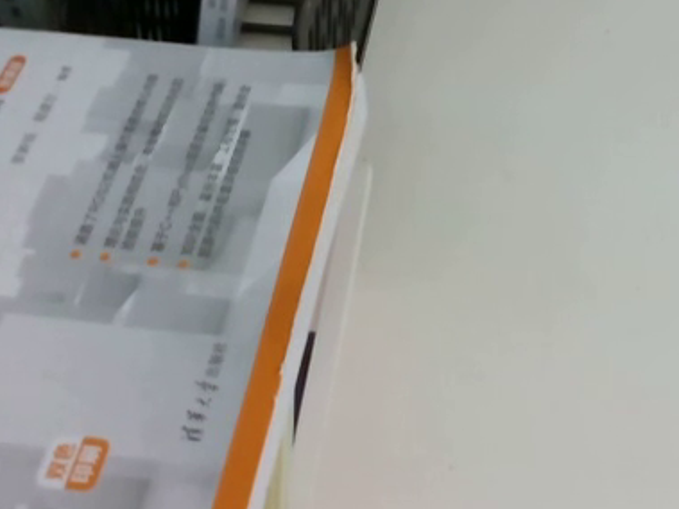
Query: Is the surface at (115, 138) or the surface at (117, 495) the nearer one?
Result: The surface at (117, 495)
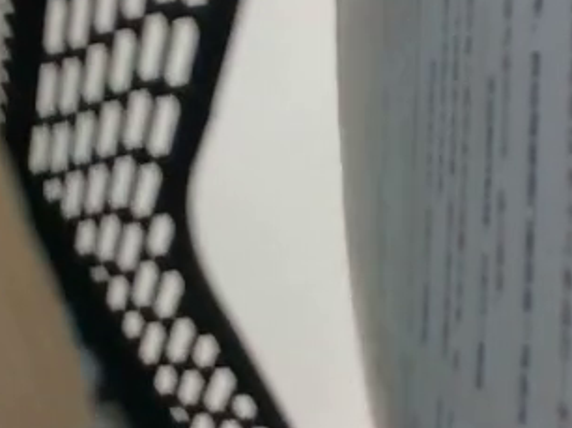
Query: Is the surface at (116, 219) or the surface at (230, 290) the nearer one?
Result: The surface at (116, 219)
